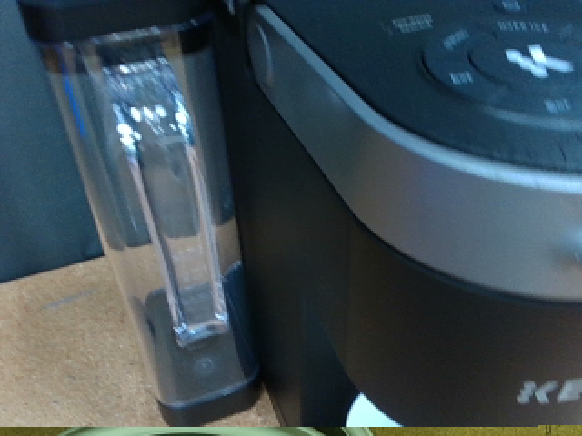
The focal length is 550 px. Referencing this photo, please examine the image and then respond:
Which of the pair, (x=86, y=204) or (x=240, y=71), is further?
(x=86, y=204)

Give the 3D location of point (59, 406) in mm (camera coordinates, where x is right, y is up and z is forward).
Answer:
(-183, -143, 426)

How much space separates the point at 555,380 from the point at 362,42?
11.6 cm

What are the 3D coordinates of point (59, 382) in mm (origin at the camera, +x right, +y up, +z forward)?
(-190, -130, 442)

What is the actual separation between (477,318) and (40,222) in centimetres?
47.0

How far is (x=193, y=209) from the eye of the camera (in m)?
0.239

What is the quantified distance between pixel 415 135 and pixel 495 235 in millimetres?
30

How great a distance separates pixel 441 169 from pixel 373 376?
94 mm

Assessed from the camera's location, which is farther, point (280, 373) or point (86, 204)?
point (86, 204)

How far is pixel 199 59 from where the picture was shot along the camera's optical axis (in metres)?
0.246

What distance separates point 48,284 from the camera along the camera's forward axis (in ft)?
1.719

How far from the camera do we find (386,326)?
0.573ft

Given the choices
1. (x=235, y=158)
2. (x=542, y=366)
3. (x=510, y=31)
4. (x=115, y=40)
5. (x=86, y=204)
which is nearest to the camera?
(x=542, y=366)

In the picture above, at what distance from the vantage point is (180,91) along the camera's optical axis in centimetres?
22.6

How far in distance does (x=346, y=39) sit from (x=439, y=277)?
8.3 cm

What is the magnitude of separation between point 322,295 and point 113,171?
4.63 inches

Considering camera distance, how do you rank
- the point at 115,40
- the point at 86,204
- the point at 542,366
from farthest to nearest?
the point at 86,204, the point at 115,40, the point at 542,366

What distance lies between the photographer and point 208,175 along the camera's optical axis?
287mm

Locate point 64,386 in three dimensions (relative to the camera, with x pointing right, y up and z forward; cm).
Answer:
(-18.4, -13.2, 43.9)

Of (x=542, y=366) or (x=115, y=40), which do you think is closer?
(x=542, y=366)

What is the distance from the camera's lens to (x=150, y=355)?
35.9 cm

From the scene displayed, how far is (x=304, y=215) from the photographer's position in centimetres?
21.1

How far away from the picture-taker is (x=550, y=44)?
17.0cm
